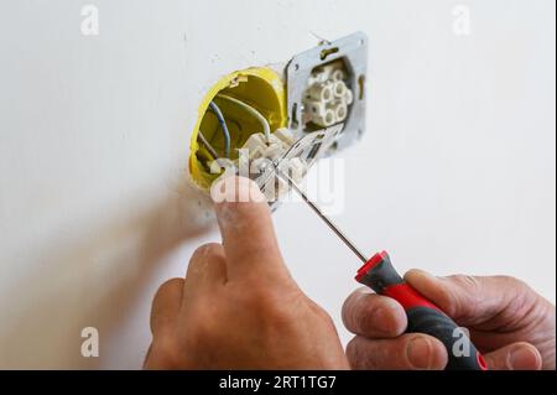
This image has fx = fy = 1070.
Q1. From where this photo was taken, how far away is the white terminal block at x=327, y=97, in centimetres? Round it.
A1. 66

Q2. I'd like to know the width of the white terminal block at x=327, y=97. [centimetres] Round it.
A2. 3

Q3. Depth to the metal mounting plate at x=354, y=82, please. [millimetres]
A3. 675

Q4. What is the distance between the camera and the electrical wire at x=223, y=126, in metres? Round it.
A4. 0.62

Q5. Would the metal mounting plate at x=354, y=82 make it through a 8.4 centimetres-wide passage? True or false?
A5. True

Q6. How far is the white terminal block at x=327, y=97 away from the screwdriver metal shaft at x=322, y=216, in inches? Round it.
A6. 4

